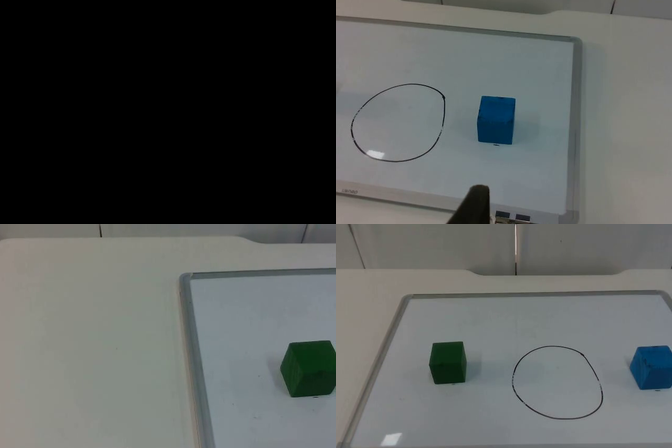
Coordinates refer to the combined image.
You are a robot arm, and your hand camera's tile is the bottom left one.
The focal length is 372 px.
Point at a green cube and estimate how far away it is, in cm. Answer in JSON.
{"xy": [309, 368], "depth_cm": 42.4}
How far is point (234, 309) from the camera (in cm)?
57.3
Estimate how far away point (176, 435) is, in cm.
43.2
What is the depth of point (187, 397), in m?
0.47
